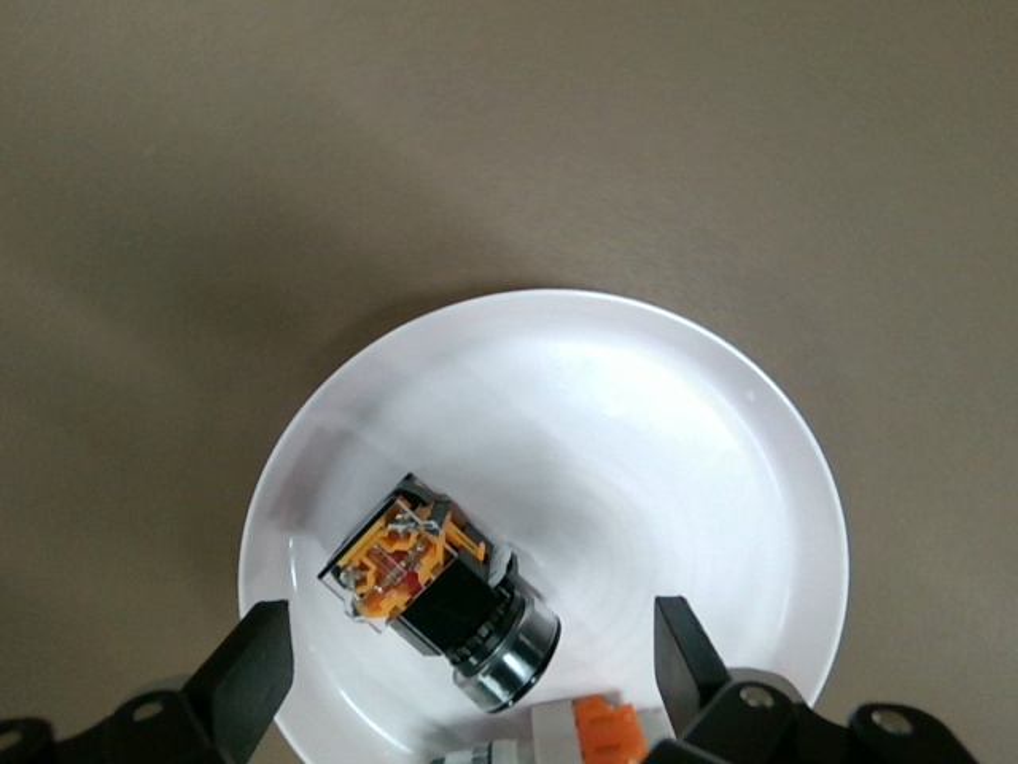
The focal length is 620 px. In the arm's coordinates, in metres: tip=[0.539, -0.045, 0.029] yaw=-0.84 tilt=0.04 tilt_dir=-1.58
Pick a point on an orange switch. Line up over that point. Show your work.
Orange switch: at (442, 588)
Going straight down, the gripper lands at: (472, 594)
Error right in the picture ≈ -0.009 m
Error up in the picture ≈ 0.002 m
Picture right, in the arm's axes = (cos(yaw), sin(yaw)) = (cos(-0.84), sin(-0.84)) = (0.667, -0.745)
Picture up, in the arm's axes = (-sin(yaw), cos(yaw)) = (0.745, 0.667)
Move = error right · picture right + error up · picture up = -0.009 · (0.667, -0.745) + 0.002 · (0.745, 0.667) = (-0.005, 0.008) m
Goal = tip + move = (0.539, -0.045) + (-0.005, 0.008) = (0.534, -0.037) m
Length of the move = √((-0.005)² + 0.008²) = 0.009 m
Lined up already (within 0.02 m)? 0.009 < 0.02, so yes
